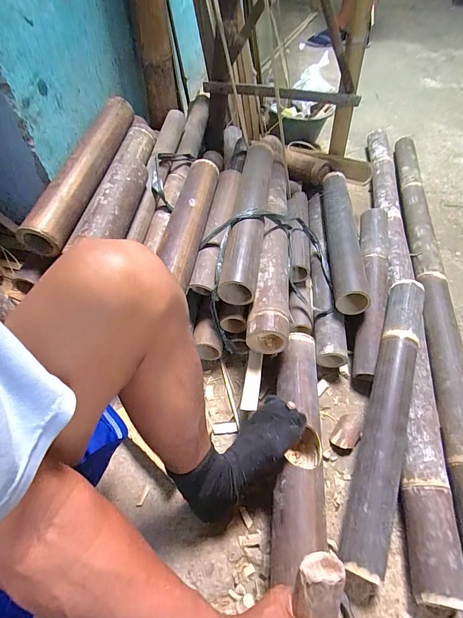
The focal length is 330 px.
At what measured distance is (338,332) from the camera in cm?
70.9

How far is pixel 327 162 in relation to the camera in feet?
3.23

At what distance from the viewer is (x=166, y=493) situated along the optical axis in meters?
0.57

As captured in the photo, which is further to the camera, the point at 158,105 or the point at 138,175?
the point at 158,105

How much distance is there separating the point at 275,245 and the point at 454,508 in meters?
0.58

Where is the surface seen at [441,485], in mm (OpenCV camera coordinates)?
(336, 281, 522)

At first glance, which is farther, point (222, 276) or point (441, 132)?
point (441, 132)

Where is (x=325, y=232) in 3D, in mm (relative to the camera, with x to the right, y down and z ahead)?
(250, -204, 870)

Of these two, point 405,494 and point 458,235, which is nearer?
point 405,494

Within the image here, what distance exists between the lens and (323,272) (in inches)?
31.37

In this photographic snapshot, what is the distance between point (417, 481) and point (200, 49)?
159.4 centimetres

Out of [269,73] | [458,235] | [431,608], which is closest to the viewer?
[431,608]

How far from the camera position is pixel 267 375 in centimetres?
73.1

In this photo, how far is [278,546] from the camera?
0.46m

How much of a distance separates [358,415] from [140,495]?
43.6 cm

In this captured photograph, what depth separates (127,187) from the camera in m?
0.69

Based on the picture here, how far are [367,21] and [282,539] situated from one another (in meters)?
1.10

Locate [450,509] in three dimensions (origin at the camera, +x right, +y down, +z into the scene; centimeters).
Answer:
(34.0, 31.1, 50.7)

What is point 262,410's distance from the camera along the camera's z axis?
56.4 centimetres

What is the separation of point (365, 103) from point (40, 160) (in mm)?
1500

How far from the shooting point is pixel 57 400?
0.25 metres

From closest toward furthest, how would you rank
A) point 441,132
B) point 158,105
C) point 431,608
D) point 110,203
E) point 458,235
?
1. point 431,608
2. point 110,203
3. point 458,235
4. point 158,105
5. point 441,132

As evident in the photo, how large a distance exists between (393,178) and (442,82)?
105.1 cm
